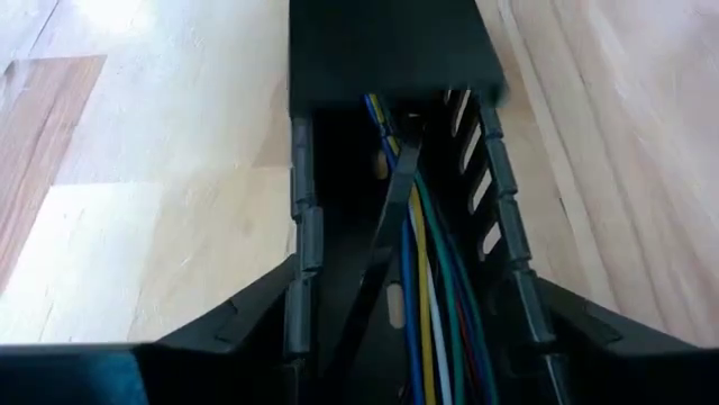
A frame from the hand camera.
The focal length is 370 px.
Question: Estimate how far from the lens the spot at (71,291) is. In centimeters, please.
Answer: about 12.3 cm

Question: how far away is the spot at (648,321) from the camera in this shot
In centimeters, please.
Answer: about 10.9 cm

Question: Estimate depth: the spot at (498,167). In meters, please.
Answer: about 0.088 m

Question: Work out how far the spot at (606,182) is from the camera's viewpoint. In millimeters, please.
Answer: about 130 mm

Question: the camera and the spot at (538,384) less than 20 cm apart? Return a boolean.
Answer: true

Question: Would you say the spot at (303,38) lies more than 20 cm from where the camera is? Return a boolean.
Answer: false

